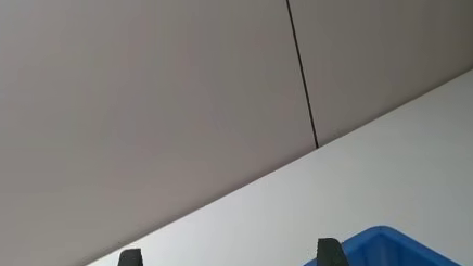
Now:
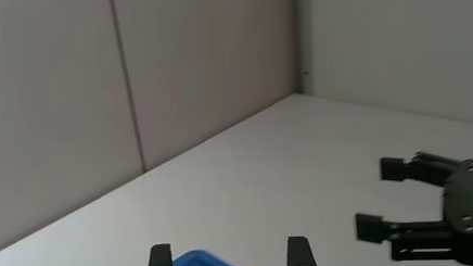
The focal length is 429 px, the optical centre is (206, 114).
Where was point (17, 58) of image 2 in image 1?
[195, 37]
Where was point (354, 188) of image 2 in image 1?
out of view
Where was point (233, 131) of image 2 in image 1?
[417, 105]
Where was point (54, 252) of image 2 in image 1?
[233, 221]
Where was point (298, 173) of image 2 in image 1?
out of view
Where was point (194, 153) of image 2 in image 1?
[372, 128]
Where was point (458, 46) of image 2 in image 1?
out of view
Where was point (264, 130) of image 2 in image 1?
[455, 102]
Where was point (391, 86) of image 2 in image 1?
out of view
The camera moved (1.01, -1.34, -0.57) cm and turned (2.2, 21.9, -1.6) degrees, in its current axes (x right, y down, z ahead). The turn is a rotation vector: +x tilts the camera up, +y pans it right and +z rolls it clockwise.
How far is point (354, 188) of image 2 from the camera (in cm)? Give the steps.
In image 1: out of view, so can't triangulate
Depth ≈ 57.4 cm
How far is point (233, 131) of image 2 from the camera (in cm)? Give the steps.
In image 1: (417, 105)
Lens distortion: small
Without the rotation = (417, 105) rotated by (-2.2, -21.9, 1.6) degrees = (238, 125)
Shift in y = 125 - 131 = -6 px, too small to triangulate
Depth ≈ 77.1 cm
